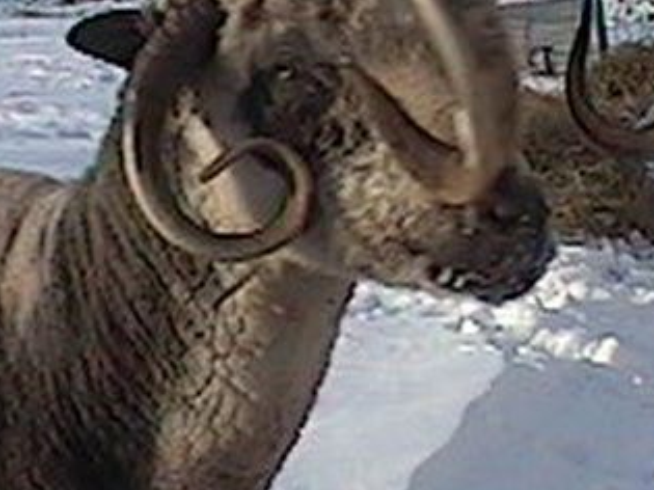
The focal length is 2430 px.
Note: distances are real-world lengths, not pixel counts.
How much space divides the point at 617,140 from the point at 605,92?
5.63 metres

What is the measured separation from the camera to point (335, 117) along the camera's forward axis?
2.66 meters

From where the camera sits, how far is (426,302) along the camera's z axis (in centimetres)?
687

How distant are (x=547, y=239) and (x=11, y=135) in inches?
261

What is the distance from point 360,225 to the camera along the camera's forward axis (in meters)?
2.63

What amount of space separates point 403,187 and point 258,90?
23 centimetres

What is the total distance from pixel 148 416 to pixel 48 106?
272 inches

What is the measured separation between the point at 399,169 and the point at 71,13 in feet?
34.2

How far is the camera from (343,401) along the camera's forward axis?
234 inches

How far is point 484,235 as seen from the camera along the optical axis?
255 cm

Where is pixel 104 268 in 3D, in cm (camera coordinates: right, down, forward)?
(-27, 3, 295)

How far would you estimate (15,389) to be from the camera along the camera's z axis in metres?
2.99

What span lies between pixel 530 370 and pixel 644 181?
213 cm

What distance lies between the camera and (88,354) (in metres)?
2.96

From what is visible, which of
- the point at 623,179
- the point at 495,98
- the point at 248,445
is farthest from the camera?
the point at 623,179

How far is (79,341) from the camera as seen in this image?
2.97m

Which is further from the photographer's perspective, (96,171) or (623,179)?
(623,179)

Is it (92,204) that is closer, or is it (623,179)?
(92,204)

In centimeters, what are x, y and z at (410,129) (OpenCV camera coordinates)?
(9, -12, 256)

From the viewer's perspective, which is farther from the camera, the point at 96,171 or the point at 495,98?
the point at 96,171

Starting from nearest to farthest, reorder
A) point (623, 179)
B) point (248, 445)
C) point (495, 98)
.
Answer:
1. point (495, 98)
2. point (248, 445)
3. point (623, 179)

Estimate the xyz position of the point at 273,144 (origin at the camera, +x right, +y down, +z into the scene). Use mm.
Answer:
(-59, -110, 2650)

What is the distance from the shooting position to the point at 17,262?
3103 mm
